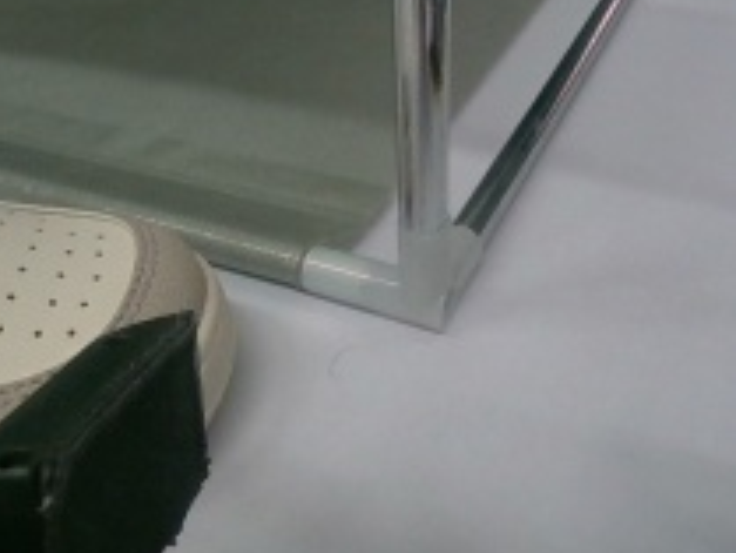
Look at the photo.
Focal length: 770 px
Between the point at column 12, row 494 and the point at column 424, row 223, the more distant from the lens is the point at column 424, row 223.
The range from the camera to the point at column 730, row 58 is 27 cm.
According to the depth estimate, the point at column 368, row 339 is 17 cm from the camera.
